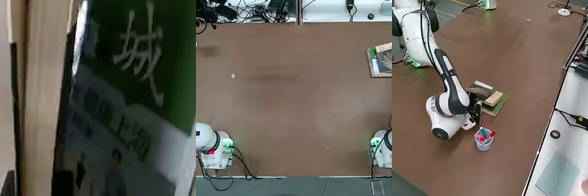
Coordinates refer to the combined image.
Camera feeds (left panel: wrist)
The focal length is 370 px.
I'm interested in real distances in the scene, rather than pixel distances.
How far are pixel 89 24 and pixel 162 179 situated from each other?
0.374 feet

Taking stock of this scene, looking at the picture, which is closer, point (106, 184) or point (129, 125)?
point (129, 125)

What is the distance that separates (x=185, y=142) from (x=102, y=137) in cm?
7.2

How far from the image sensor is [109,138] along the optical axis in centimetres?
23.2

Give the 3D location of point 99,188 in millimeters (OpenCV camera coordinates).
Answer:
(0, 57, 240)

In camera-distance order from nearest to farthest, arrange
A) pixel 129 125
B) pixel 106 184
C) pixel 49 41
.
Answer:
pixel 49 41
pixel 129 125
pixel 106 184

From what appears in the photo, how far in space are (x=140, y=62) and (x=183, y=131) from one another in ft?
0.150

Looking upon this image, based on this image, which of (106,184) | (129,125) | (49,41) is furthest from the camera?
(106,184)

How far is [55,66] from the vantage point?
0.107 metres

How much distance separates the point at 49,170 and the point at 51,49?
4.0cm

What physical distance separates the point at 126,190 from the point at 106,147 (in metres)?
0.030

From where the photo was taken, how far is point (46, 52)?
10.5cm

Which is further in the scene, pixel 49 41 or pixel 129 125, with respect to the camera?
pixel 129 125

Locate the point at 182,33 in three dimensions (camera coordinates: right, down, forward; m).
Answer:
(0.039, -0.030, 0.175)

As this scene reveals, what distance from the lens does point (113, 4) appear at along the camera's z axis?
0.224 meters

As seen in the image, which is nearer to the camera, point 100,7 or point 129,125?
point 129,125

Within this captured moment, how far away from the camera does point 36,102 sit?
0.110m

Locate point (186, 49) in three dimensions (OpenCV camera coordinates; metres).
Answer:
(0.040, -0.023, 0.174)

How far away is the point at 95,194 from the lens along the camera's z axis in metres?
0.245

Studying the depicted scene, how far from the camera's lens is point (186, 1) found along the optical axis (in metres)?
0.171

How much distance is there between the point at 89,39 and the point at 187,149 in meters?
0.107

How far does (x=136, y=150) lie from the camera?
0.208m

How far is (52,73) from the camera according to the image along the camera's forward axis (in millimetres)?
108
